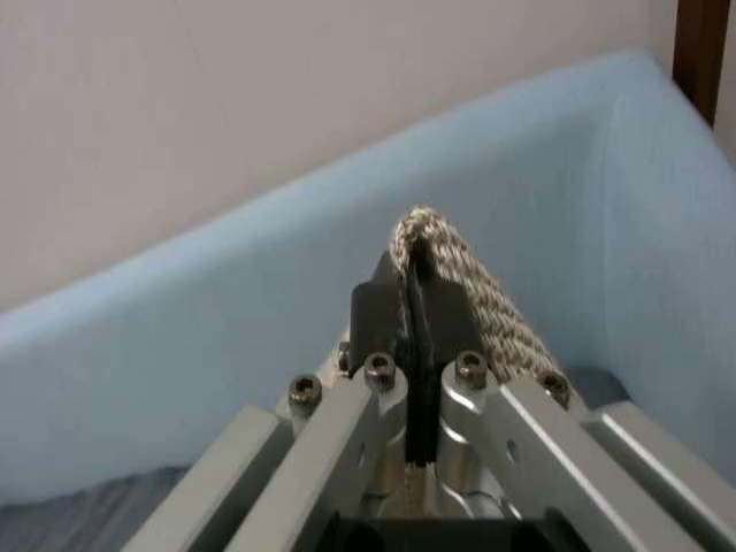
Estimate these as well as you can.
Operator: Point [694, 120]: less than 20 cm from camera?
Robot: No.
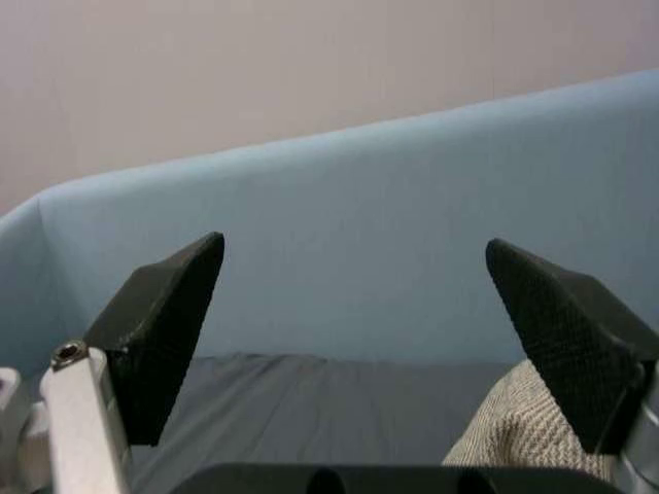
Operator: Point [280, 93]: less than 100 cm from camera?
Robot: Yes.
